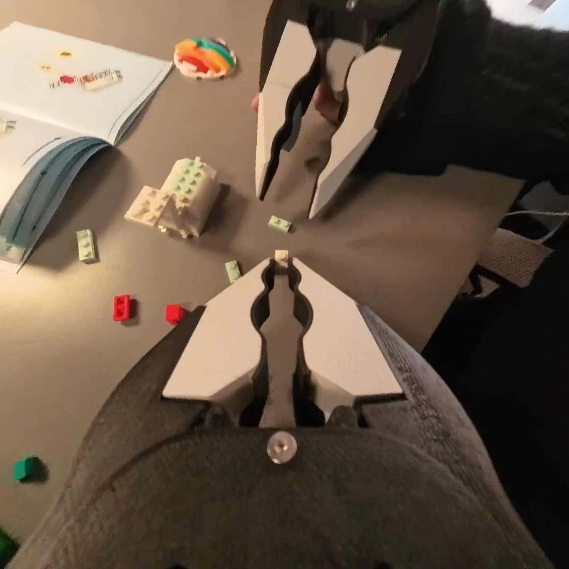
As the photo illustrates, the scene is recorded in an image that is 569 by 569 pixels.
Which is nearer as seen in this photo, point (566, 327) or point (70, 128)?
point (566, 327)

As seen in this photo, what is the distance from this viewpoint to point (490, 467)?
2.01 inches

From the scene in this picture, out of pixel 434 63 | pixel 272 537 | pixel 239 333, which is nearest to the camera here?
pixel 272 537

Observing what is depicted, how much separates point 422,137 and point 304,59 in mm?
134

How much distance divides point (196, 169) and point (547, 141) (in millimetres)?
304

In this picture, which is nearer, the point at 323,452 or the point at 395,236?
the point at 323,452

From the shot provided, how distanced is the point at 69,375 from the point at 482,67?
373mm

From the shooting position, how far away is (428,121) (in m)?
0.211

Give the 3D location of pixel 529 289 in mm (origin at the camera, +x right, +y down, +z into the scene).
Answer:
(197, 4, 192)

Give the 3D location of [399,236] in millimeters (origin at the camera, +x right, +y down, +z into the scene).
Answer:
(94, -39, 196)

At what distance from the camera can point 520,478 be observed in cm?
13.2

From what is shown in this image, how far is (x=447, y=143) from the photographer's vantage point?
0.221m

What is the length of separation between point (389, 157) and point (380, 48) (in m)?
0.095

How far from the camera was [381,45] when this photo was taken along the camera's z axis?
13.7cm

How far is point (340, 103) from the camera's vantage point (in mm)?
195

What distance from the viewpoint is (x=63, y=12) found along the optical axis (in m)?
0.264

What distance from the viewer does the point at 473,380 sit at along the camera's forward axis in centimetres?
17.1
